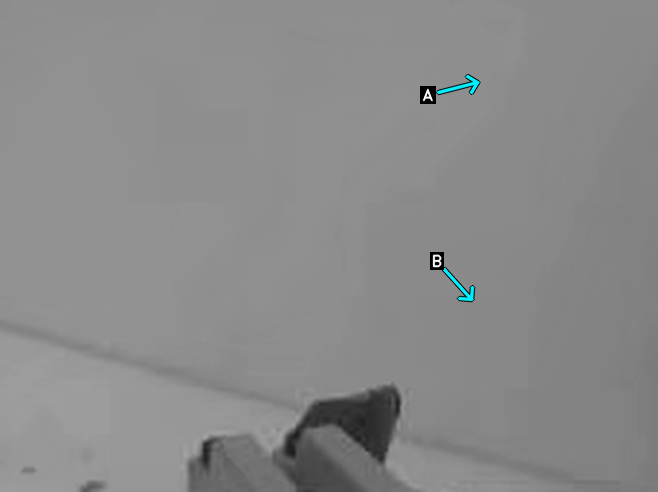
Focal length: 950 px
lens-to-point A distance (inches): 22.2
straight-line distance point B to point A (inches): 5.3
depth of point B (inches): 23.3
